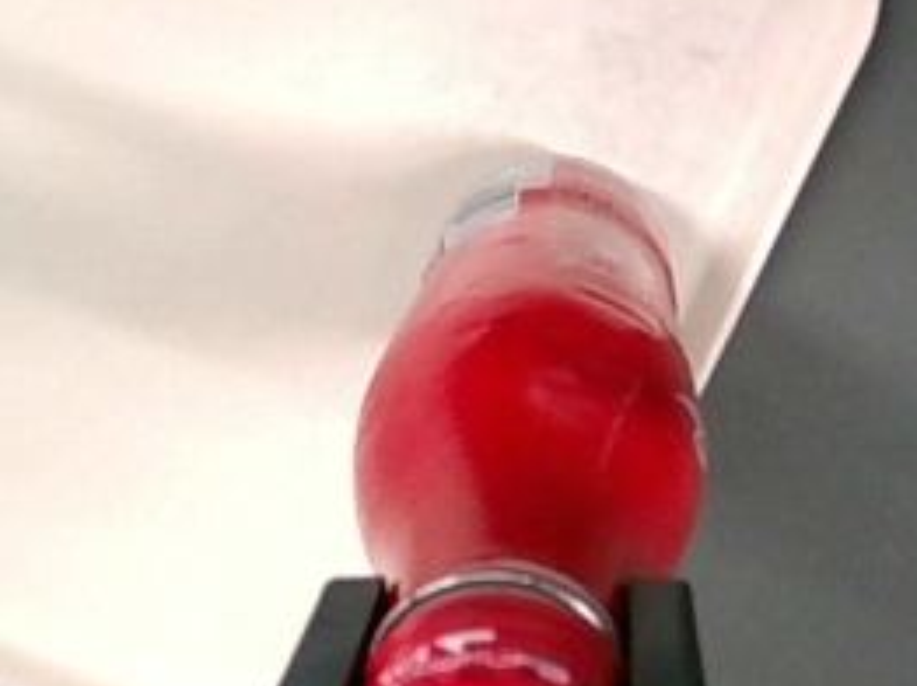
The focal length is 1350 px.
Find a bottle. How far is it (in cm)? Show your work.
Position in the image: (530, 439)
Opposite edges: (364, 539), (686, 542)
Apparent size = sqrt((686 - 364)^2 + (542 - 539)^2) = 322 px
Physical size: about 4.1 cm
Distance = focal length * physical size / apparent size = 1350 * 4.1 / 322 = 17.2 cm
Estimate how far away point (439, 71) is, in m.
0.308
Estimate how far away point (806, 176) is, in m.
0.313
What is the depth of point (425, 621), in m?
0.126
